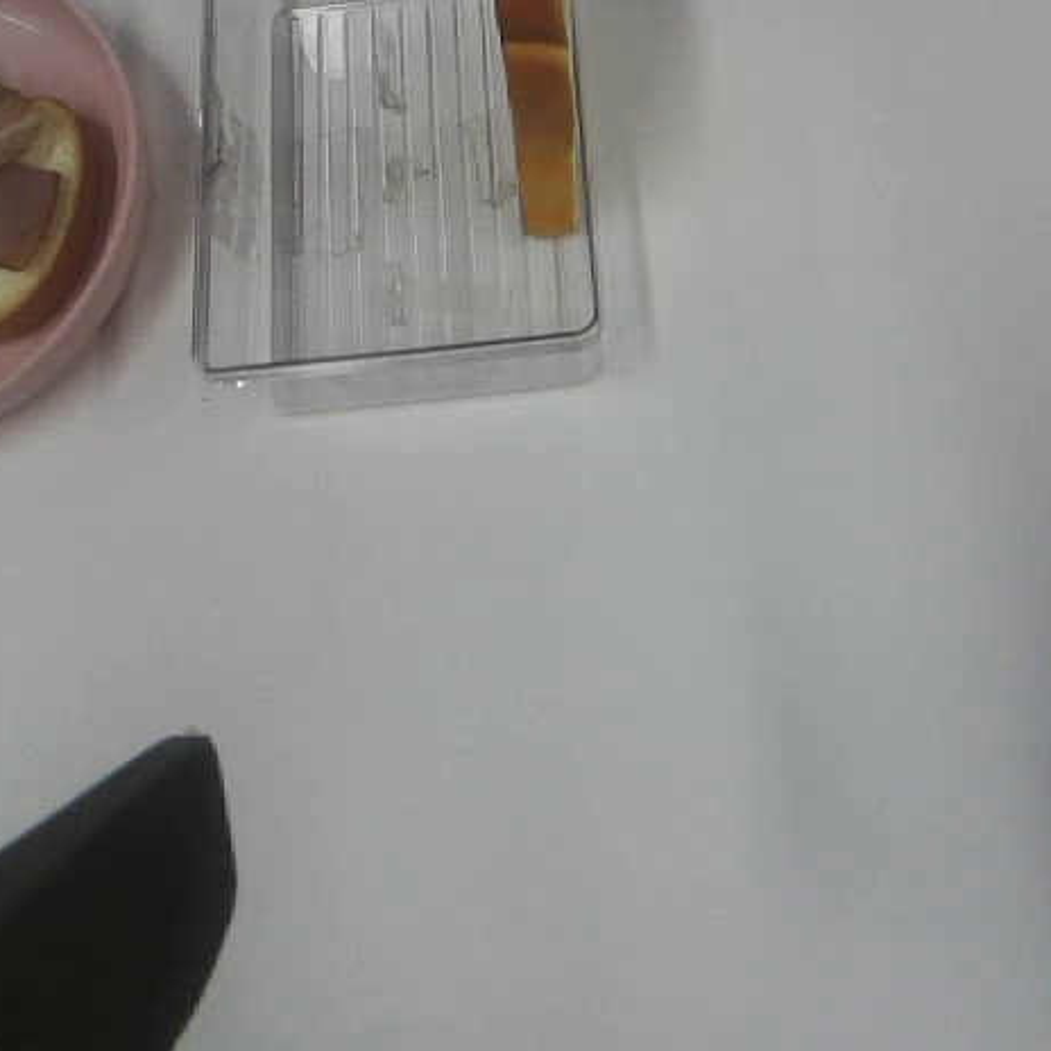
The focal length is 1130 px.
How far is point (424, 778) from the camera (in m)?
0.369
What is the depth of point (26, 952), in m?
0.083
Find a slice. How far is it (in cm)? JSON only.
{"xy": [537, 66], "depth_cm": 33.5}
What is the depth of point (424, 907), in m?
0.358
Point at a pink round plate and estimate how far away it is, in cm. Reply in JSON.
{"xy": [39, 46], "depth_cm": 44.7}
